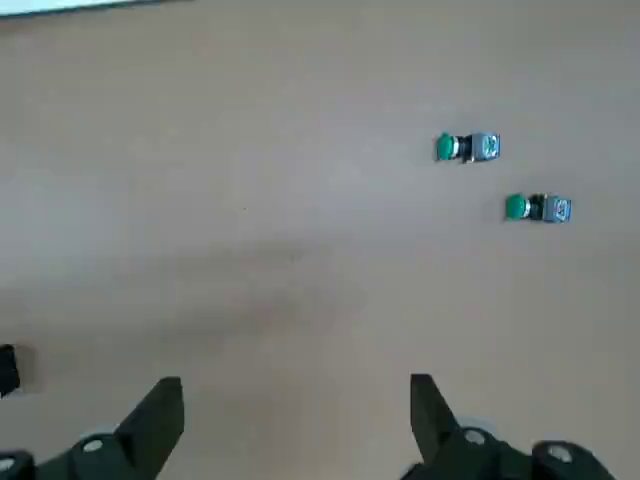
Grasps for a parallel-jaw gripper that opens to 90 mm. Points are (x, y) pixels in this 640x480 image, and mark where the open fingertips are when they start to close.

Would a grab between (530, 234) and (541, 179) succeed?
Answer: Yes

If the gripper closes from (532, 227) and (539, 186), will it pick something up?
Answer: Yes

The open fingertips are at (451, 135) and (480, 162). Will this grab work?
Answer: No

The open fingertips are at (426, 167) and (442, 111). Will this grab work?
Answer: No

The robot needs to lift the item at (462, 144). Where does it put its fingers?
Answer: [[464, 169], [467, 128]]

